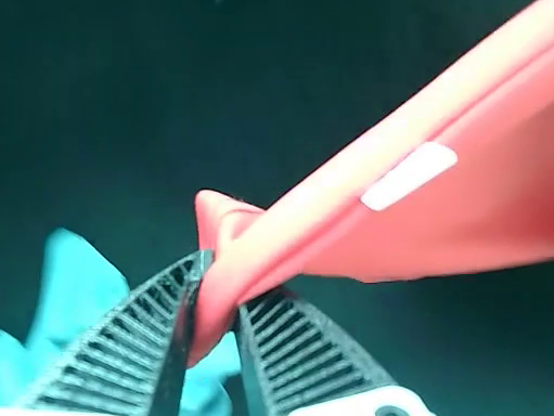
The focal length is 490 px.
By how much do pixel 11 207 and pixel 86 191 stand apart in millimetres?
71

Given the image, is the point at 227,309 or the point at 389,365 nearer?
the point at 227,309

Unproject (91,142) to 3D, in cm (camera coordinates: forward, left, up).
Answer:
(40.5, 15.4, 5.4)

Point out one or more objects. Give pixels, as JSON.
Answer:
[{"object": "red shirt", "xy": [442, 194]}, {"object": "teal shirt", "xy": [75, 291]}]

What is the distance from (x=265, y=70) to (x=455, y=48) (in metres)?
0.149

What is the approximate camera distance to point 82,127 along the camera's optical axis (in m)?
0.408

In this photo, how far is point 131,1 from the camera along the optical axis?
0.413m

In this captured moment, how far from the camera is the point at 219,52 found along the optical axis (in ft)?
1.363

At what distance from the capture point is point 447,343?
322 millimetres

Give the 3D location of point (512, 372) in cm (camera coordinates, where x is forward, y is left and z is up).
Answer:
(30.4, -14.4, -10.1)

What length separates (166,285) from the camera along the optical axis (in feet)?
0.388

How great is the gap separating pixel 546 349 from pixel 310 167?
197 millimetres

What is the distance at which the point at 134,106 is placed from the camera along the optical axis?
41.0 centimetres

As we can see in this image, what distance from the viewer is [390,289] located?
34.4cm

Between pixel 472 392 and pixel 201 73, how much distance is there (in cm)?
31.3

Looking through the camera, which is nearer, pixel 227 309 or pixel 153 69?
pixel 227 309

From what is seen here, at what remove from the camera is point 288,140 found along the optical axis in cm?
39.0
